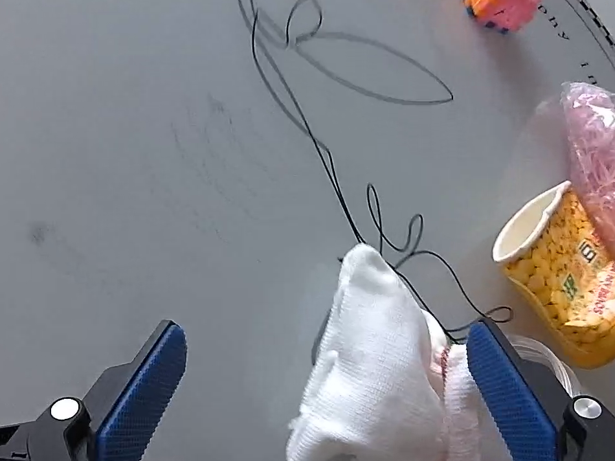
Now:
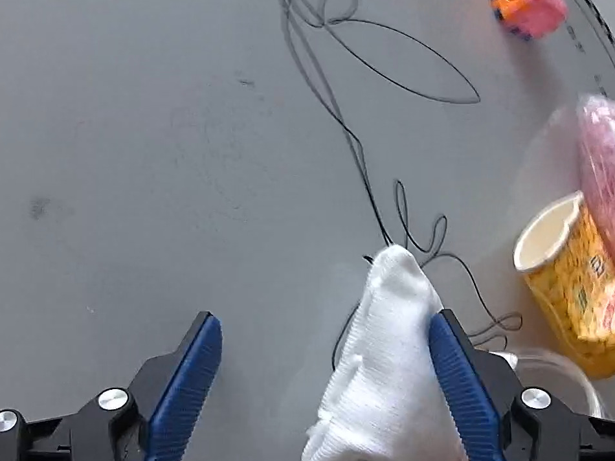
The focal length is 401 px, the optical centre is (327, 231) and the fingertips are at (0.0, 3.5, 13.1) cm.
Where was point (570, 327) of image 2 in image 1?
[556, 315]
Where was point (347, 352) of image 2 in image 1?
[324, 348]
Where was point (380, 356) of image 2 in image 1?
[351, 348]
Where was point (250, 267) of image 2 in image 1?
[228, 275]
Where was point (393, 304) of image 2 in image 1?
[362, 299]
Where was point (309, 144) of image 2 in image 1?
[279, 157]
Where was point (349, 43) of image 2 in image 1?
[316, 58]
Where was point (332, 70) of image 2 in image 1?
[299, 86]
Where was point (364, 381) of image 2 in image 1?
[339, 373]
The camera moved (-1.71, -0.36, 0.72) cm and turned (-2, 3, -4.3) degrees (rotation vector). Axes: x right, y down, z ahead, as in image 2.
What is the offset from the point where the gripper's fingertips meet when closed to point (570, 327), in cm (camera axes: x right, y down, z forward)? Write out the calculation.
Match in image 1: (556, 315)
Lens distortion: too large to triangulate
Depth by eye ≈ 14.5 cm
Right of the camera ≈ 10.4 cm
Down from the camera ≈ 4.1 cm
Offset = (right, down, depth) - fingertips = (10.4, 4.1, 14.5) - (0.0, 3.5, 13.1) = (10.4, 0.6, 1.4) cm
Between the fingers? no
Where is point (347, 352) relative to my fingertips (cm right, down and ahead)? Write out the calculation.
Match in image 1: (324, 348)
Lens distortion: small
Corrected for the turn = (324, 348) rotated by (2, -3, 4.3) degrees = (295, 332)
Disparity in x = 295 - 347 = -52 px
Pixels from centre = 295 - 327 = -32 px
Depth = (focal length · move right - pixels from centre · move ahead) / disparity = (401 · (-1.71) - (-32) · 0.72) / (-52) = (-685.71 - (-23.04)) / (-52) = -662.67 / (-52) = 12.7 cm
Right of the camera = (x - centre x) · depth / focal length = (347 - 327) · 12.7 / 401 = 0.6 cm
Down from the camera = (y - centre y) · depth / focal length = (352 - 231) · 12.7 / 401 = 3.8 cm
Offset = (right, down, depth) - fingertips = (0.6, 3.8, 12.7) - (0.0, 3.5, 13.1) = (0.6, 0.3, -0.4) cm
Between the fingers? yes
